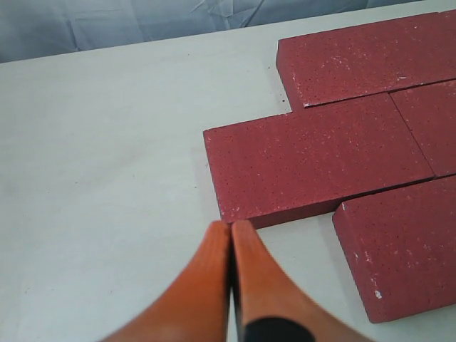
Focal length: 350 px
the brick at pixel <283, 167> camera depth	39 cm.
breadth of the brick at pixel <283, 167>	12 cm.
